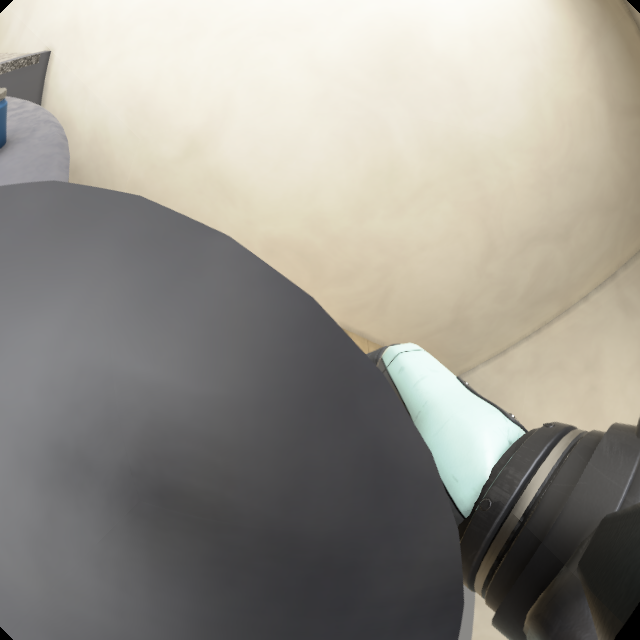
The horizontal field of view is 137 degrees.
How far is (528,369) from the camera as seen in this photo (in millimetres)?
1611

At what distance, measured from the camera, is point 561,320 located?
4.811 feet

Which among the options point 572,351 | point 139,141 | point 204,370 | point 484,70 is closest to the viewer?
point 204,370

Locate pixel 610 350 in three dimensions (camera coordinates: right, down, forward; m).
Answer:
(1.985, 0.208, 1.032)

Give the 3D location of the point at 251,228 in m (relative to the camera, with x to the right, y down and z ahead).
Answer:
(-0.315, -0.421, 1.154)

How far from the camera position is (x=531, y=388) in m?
1.531

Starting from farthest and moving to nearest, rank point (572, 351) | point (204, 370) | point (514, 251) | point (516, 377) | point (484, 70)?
1. point (516, 377)
2. point (572, 351)
3. point (514, 251)
4. point (484, 70)
5. point (204, 370)

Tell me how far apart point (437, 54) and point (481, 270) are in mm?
1095

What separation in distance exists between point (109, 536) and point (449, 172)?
1204 millimetres

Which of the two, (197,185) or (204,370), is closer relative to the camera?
(204,370)

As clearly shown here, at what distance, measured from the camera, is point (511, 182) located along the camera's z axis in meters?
0.861

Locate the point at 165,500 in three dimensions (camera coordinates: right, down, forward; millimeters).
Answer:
(-13, 15, 16)

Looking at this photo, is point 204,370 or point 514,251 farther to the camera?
point 514,251

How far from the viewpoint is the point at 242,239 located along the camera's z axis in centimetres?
120.1

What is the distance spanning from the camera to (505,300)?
142.9 centimetres

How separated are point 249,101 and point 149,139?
464 mm

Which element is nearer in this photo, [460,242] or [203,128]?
[203,128]

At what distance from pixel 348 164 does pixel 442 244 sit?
1.962ft

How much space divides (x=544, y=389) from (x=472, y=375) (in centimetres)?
70.4

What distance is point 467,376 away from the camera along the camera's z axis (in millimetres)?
2108

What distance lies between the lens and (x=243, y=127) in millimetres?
790

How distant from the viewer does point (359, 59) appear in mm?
583

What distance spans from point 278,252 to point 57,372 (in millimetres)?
1301
